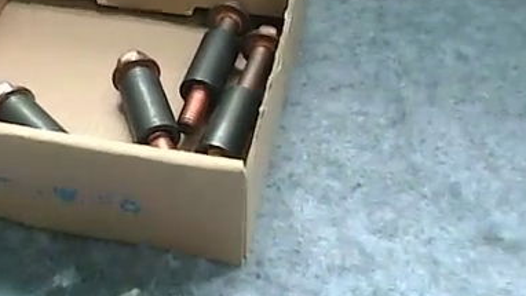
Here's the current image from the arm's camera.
- What is the true 3D distance from the copper-coloured bolt near (132, 68) to the dark sleeve near (150, 112) in cm? Answer in JSON.
- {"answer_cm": 2.7}
- Before I do anything, I need to know how wide the dark sleeve near (150, 112) is. Report lengths in cm. Answer in JSON.
- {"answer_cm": 1.8}
- In this picture, how far from the camera is the copper-coloured bolt near (132, 68) in cm? Answer in JSON.
- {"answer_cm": 25.6}
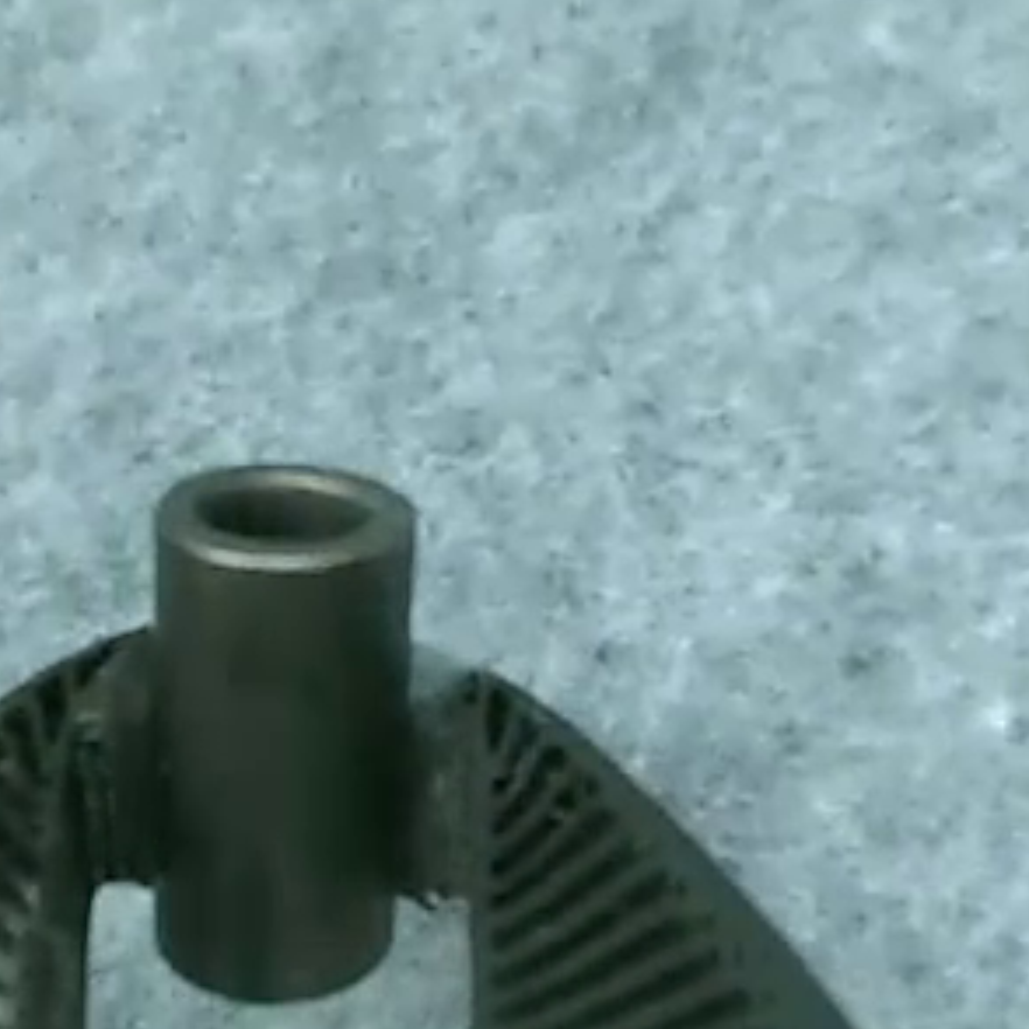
- Before I do anything, I need to know how wide the black sleeve near (278, 663) is. Report lengths in cm. Answer in JSON.
- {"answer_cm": 1.9}
- In this picture, how far from the camera is the black sleeve near (278, 663) in cm? Answer in JSON.
- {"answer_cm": 10.4}
